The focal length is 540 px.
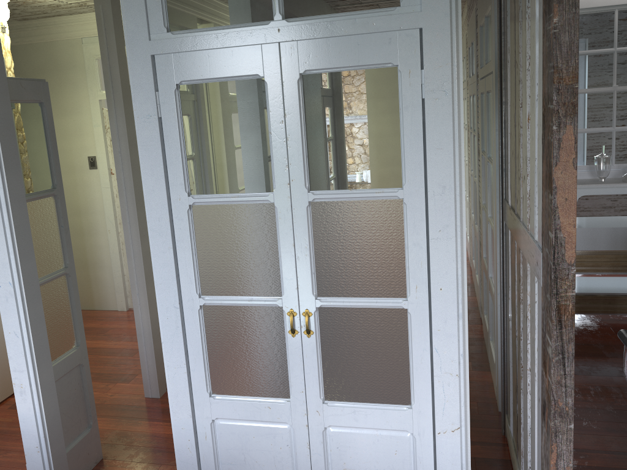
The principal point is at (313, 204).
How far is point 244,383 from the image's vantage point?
232cm

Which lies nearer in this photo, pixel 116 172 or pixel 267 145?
pixel 267 145

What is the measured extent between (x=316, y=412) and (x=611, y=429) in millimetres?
1967

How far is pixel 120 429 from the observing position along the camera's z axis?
347 cm

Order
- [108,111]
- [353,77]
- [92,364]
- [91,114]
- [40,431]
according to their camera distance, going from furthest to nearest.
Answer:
[91,114], [92,364], [108,111], [40,431], [353,77]

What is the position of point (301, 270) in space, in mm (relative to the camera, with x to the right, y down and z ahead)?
(-47, 260, 2152)

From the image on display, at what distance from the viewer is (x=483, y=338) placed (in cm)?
445

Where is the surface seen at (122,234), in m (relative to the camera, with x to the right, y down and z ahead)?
(-1.97, 0.30, 5.58)

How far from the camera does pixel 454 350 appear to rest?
206 cm

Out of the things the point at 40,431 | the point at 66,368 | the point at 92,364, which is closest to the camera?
the point at 40,431

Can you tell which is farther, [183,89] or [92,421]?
[92,421]

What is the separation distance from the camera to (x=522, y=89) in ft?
7.24

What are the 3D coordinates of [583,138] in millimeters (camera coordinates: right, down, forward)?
(2273, -557, 4569)

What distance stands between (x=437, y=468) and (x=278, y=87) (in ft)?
5.33

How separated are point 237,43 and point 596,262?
11.8ft

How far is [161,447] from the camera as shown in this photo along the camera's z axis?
10.7 feet

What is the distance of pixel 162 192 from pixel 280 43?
76 cm

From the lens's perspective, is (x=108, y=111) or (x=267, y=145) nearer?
(x=267, y=145)

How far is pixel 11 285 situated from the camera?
2.47m

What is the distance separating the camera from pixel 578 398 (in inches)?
137

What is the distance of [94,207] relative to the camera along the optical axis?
556 centimetres

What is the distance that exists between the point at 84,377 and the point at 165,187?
1505 mm

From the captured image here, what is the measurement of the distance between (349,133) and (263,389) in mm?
1140
